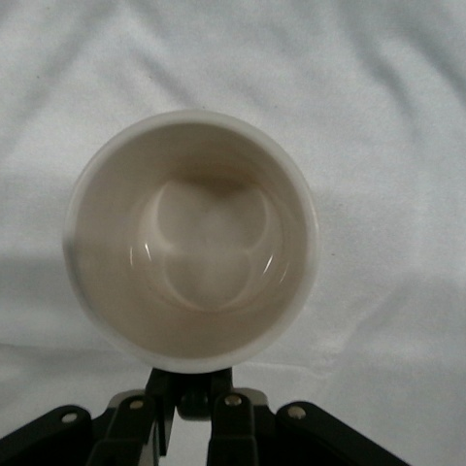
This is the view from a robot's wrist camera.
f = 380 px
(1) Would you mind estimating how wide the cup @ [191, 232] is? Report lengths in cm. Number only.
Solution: 9.6
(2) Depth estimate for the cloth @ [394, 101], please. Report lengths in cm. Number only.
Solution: 23.8
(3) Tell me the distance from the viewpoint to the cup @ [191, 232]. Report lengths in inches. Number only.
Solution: 8.3
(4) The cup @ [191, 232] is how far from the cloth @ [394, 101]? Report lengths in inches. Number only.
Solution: 6.1
